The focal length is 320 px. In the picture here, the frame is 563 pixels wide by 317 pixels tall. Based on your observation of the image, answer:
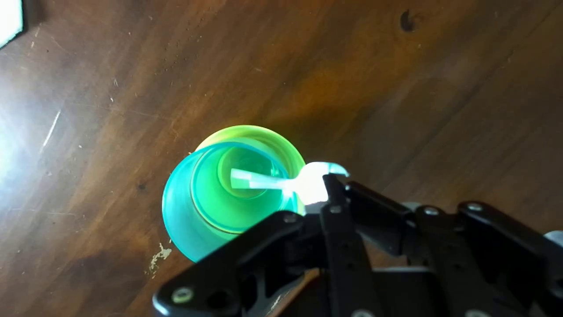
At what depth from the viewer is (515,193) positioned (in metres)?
0.343

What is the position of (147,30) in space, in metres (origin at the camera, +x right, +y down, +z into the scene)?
(-0.138, -0.132, 0.326)

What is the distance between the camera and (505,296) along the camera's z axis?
0.098 m

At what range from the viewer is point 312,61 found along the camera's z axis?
0.323 meters

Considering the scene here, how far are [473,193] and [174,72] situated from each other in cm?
33.9

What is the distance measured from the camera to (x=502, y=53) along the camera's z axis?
31.1 cm

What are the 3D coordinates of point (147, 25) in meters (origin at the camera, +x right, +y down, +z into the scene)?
(-0.138, -0.137, 0.325)

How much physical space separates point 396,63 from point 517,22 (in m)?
0.115

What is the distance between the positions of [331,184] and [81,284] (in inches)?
15.43

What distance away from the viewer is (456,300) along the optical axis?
73 mm

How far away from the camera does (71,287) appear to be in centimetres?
40.1

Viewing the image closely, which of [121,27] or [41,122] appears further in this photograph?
[41,122]

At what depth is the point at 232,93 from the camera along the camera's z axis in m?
0.334

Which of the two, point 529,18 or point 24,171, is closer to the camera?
point 529,18

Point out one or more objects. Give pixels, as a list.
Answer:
- silver fork (309,185)

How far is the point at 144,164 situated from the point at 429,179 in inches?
12.16

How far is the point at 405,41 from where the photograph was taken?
313mm

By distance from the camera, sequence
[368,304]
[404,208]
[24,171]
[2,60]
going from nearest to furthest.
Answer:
[368,304] → [404,208] → [2,60] → [24,171]
